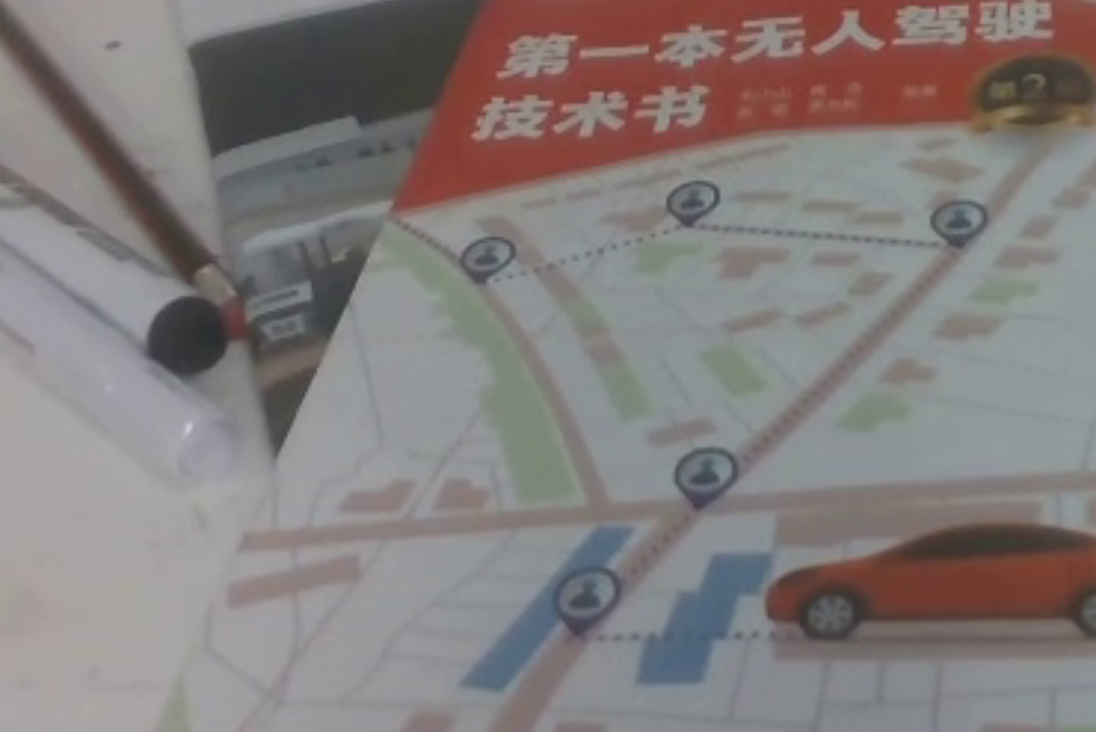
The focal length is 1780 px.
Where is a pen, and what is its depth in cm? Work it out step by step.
Pixel: (182, 434)
Edge pixels: (19, 361), (67, 297)
Size in the image = sqrt((67 - 19)**2 + (361 - 297)**2) = 80 px
Real size ~ 1.6 cm
Distance from the camera = focal length * real size / size in the image = 1780 * 1.6 / 80 = 35.6 cm
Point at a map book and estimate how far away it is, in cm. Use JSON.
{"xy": [813, 508], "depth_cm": 28.9}
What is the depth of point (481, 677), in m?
0.273
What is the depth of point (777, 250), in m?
0.338
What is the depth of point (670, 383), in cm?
31.5
